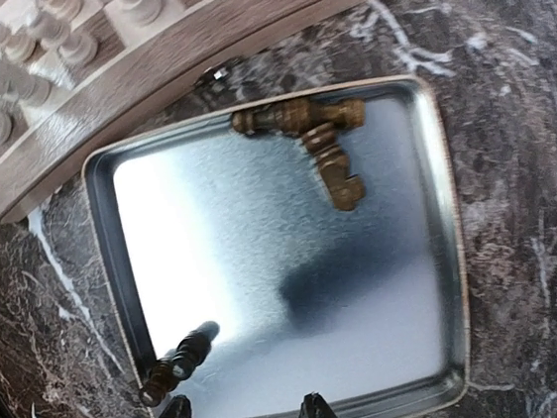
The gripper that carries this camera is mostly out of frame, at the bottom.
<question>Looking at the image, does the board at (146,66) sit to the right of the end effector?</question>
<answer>No.</answer>
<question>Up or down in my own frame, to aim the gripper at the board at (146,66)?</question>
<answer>Up.</answer>
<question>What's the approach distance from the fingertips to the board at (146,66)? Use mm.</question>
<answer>About 85 mm.</answer>
